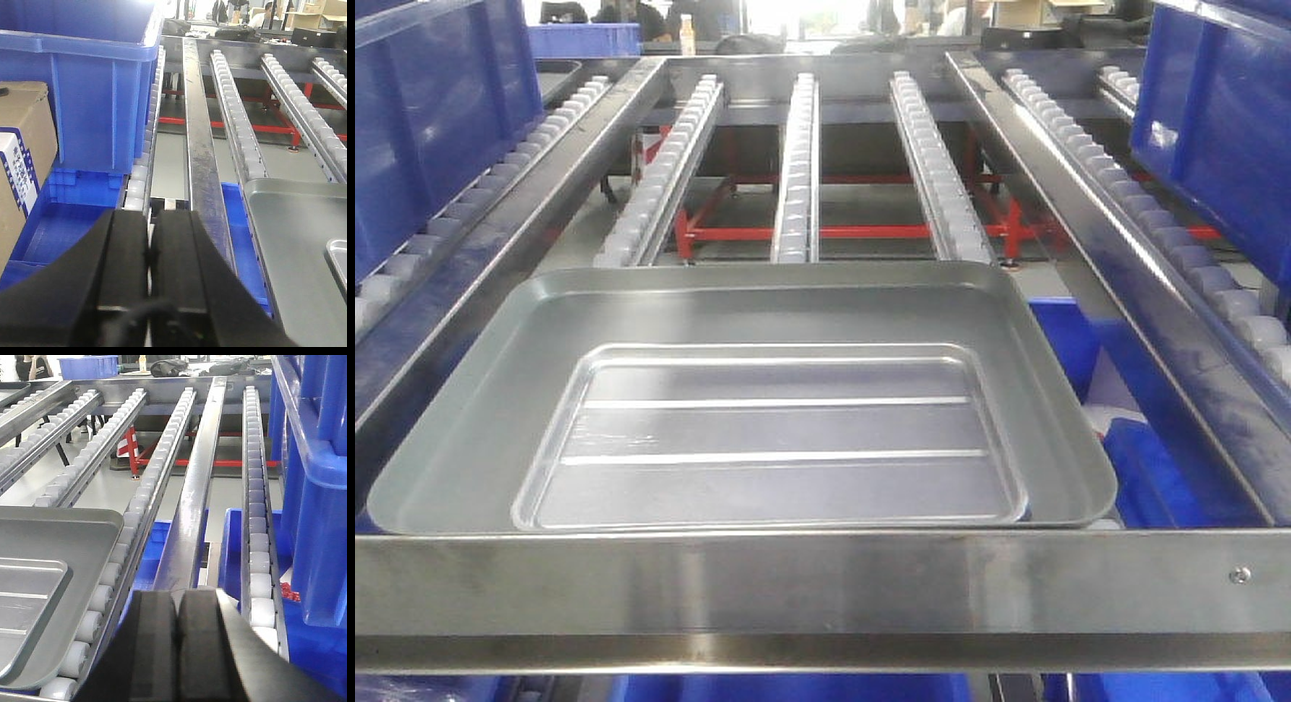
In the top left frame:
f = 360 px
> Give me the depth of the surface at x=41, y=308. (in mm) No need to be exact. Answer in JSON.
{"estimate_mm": 61}
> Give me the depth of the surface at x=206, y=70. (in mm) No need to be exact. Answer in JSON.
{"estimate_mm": 960}
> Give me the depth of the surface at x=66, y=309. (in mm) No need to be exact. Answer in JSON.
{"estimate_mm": 61}
